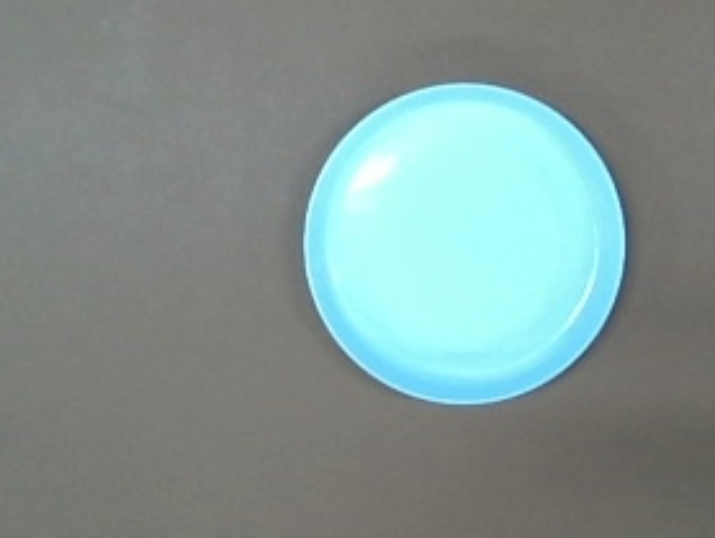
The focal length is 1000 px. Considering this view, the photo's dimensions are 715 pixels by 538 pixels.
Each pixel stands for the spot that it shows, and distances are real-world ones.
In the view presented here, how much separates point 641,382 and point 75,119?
372mm

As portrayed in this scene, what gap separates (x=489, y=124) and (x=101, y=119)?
0.230 metres

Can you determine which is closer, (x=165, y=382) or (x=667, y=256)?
(x=667, y=256)

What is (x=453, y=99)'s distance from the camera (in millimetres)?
577

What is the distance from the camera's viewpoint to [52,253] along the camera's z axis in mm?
622

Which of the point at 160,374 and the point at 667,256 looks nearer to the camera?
the point at 667,256

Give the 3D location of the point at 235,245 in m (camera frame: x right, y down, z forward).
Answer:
(-0.071, -0.014, 0.609)

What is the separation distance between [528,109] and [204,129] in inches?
7.56

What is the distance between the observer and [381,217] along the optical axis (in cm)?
59.2

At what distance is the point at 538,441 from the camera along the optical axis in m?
0.595

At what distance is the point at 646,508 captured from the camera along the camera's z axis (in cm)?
59.0

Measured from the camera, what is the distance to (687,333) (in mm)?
581

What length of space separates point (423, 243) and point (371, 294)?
0.142 feet

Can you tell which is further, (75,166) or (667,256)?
(75,166)

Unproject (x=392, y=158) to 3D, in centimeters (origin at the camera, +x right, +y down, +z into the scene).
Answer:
(2.1, -6.5, 58.8)

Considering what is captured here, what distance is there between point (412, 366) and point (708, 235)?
193mm

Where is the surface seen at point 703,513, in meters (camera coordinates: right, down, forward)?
(0.211, 0.150, 0.586)

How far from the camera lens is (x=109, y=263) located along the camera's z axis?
619 millimetres

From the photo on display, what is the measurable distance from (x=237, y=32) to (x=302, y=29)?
38 mm

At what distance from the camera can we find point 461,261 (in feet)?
1.931

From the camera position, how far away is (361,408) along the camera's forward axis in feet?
1.989
